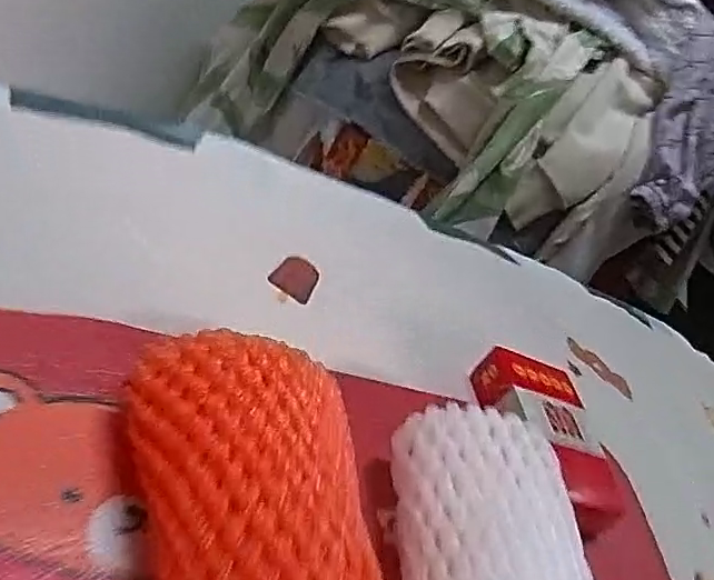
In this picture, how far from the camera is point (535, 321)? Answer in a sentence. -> From the lens, point (535, 321) is about 44.0 cm away.
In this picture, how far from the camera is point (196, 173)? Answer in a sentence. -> From the lens, point (196, 173) is about 34.7 cm away.
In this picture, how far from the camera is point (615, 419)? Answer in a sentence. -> From the lens, point (615, 419) is about 41.0 cm away.
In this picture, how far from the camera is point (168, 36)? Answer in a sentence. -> From the lens, point (168, 36) is about 97.5 cm away.
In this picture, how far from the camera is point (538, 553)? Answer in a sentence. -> From the lens, point (538, 553) is about 20.0 cm away.
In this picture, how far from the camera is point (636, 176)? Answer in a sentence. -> From the lens, point (636, 176) is about 73.3 cm away.
